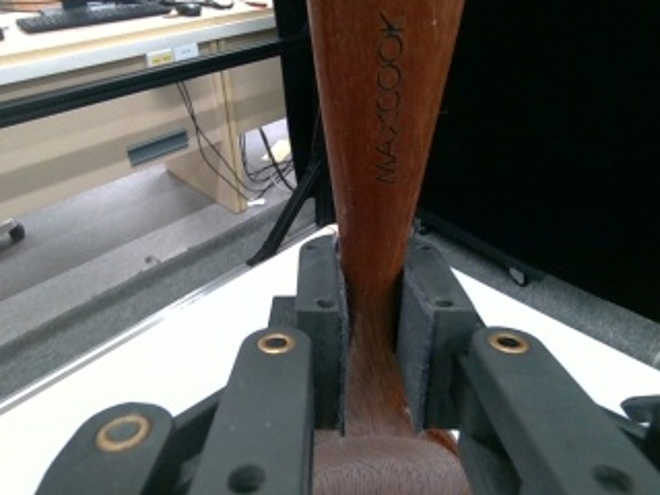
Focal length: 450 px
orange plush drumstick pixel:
not in this picture
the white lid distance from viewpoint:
not in the image
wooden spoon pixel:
(382, 135)
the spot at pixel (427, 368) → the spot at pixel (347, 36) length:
2 inches
